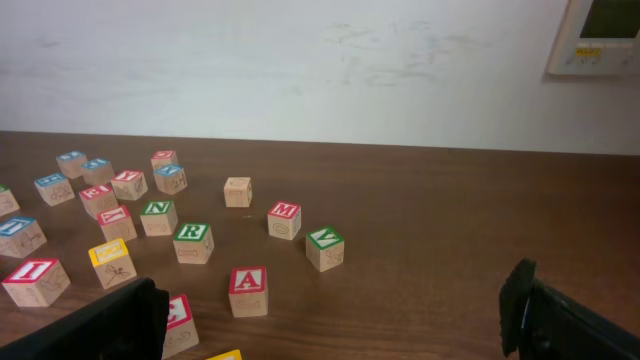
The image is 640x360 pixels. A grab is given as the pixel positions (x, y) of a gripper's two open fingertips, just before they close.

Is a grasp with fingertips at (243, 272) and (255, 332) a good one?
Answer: Yes

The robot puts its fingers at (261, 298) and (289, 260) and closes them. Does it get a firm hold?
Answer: No

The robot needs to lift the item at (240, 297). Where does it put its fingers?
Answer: [[221, 300], [279, 296]]

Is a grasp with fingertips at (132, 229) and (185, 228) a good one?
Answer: No

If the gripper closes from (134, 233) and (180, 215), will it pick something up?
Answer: No

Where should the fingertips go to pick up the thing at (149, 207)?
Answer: [[161, 240], [178, 209]]

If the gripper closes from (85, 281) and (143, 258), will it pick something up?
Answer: Yes

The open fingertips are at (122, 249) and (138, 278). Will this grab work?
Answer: Yes

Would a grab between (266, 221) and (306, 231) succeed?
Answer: Yes

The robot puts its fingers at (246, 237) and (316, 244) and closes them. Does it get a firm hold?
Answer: No

